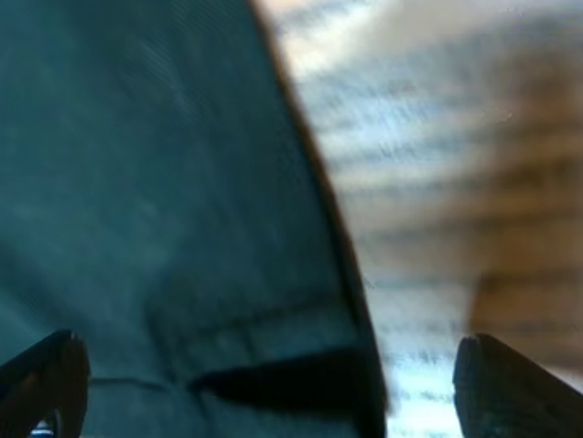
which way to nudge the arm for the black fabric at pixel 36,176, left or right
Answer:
That's left.
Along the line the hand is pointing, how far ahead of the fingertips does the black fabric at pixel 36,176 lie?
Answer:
Still 4.2 cm.
